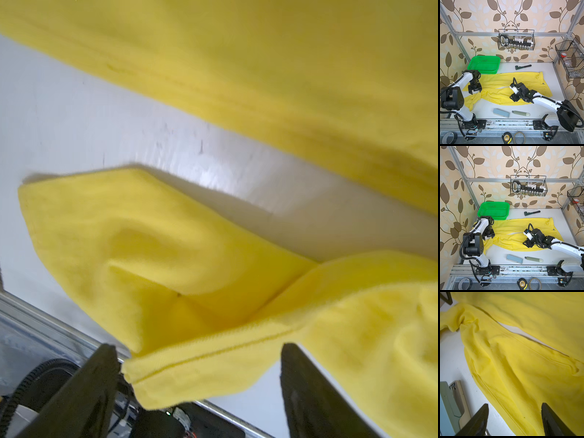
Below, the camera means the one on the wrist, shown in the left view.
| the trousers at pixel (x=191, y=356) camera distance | 14 cm |
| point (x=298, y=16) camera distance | 10 cm |
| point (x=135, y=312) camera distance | 16 cm |
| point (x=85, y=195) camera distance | 16 cm |
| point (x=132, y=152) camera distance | 15 cm |
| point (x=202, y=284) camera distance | 16 cm |
